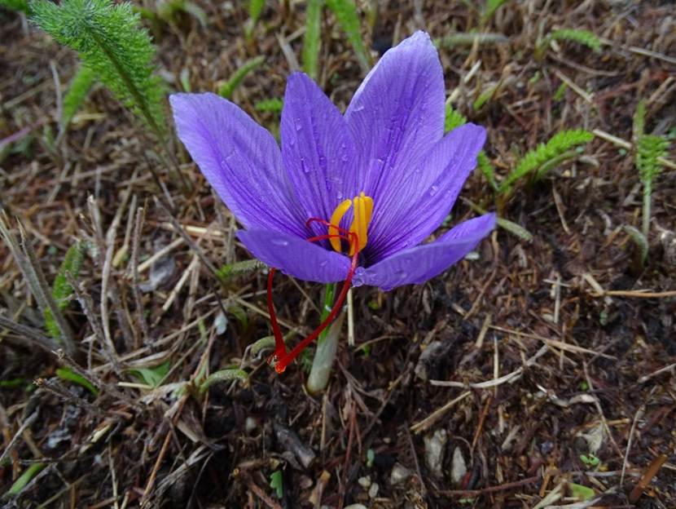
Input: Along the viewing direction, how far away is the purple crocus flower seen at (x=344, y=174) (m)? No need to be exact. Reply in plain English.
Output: From the lens, the purple crocus flower seen at (x=344, y=174) is about 0.19 m away.
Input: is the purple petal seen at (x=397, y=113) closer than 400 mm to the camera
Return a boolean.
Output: True
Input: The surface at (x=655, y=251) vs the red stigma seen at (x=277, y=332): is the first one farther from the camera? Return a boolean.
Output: True
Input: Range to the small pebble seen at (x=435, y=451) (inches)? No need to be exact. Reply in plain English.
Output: The range from the camera to the small pebble seen at (x=435, y=451) is 8 in.
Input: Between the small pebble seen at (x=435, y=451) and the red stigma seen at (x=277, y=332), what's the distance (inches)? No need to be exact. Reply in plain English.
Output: The vector from the small pebble seen at (x=435, y=451) to the red stigma seen at (x=277, y=332) has a length of 2 in.
